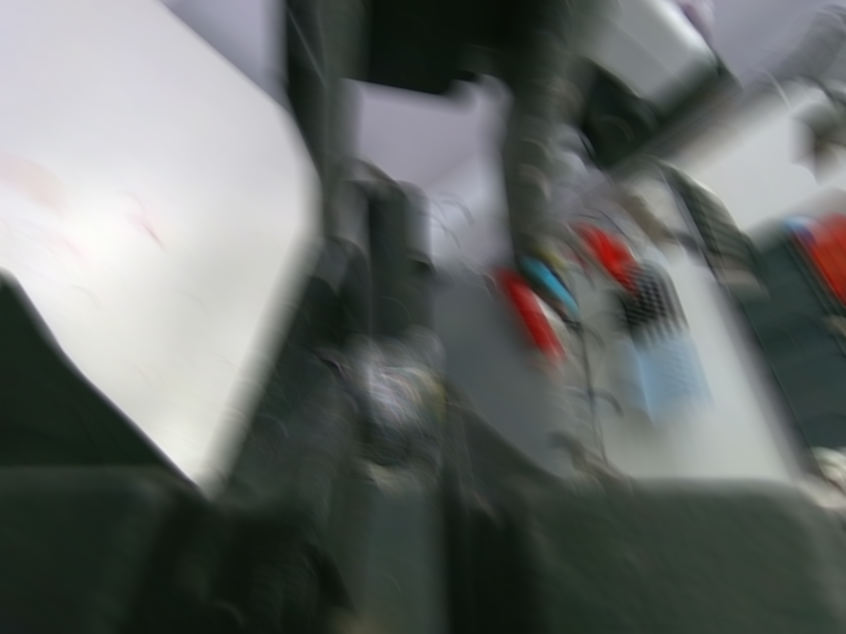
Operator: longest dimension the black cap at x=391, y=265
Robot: 1.4 inches
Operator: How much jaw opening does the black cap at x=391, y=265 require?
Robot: 0.6 inches
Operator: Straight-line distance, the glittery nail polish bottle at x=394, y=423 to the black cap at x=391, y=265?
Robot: 1.4 inches
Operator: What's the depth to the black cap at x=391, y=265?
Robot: 4.7 inches
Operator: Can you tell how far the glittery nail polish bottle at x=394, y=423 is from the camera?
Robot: 4.3 inches
